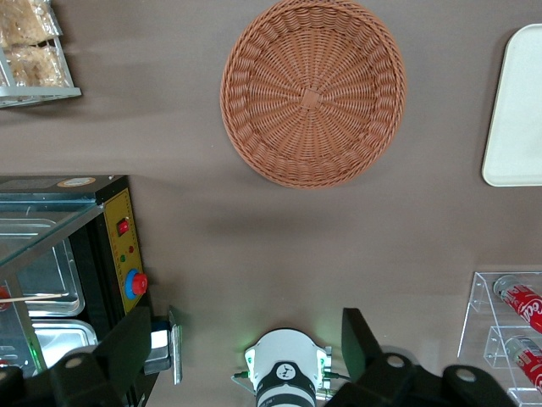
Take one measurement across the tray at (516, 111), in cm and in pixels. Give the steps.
Physical size ≈ 25.6 cm
Edges: (511, 36), (511, 186)
Size in pixels = 186 - 36 = 150 px
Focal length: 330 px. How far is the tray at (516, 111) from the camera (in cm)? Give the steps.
Depth = focal length × physical size / size in pixels = 330 × 25.6 / 150 = 56.3 cm
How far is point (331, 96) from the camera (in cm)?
55.9
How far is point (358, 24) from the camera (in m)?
0.490
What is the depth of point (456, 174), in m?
0.609
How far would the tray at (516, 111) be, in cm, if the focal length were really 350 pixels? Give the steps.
Depth = focal length × physical size / size in pixels = 350 × 25.6 / 150 = 59.7 cm
